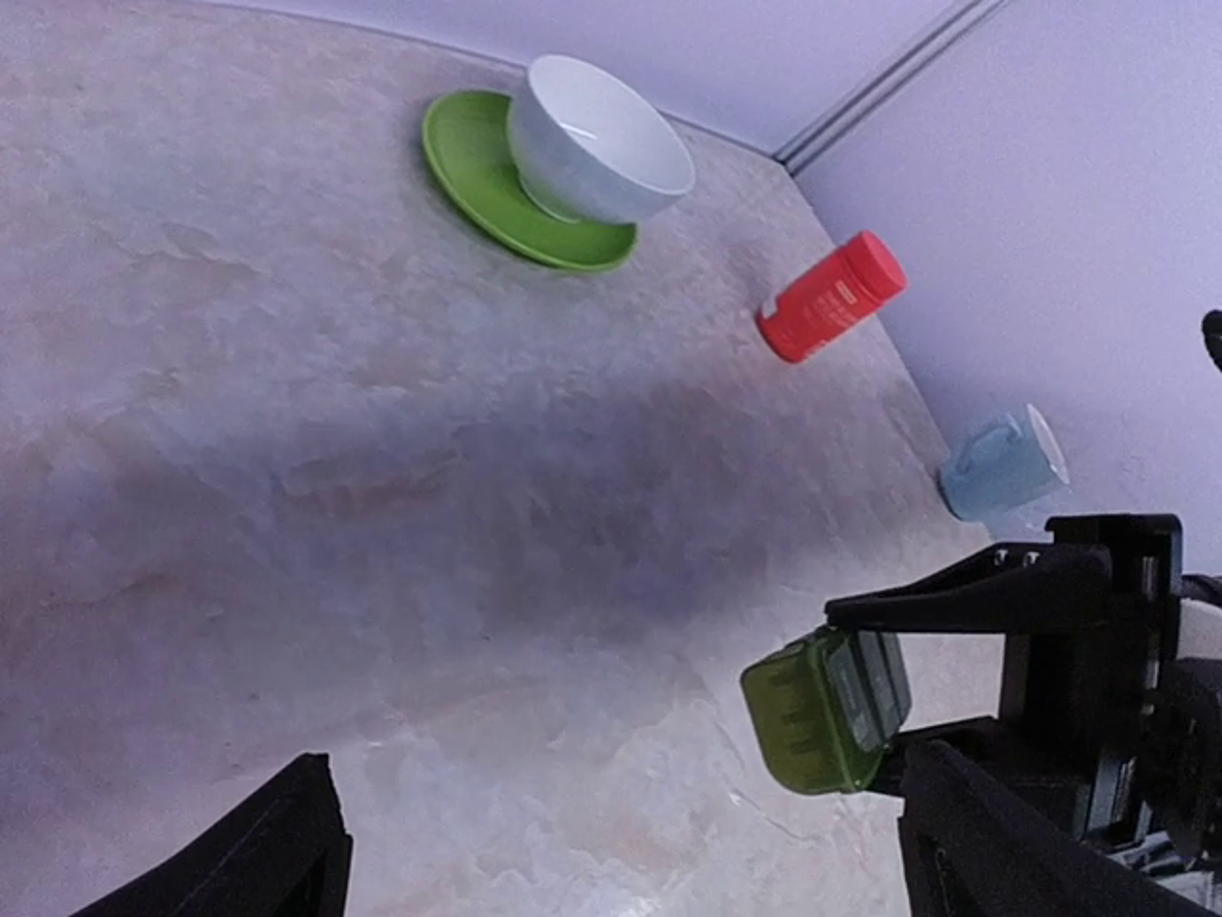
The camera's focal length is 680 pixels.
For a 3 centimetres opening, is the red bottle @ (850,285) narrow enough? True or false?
false

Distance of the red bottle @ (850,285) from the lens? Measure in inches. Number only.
17.1

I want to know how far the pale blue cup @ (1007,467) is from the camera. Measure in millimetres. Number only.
524

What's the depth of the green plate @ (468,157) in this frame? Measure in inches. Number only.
14.1

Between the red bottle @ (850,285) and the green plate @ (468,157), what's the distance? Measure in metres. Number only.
0.264

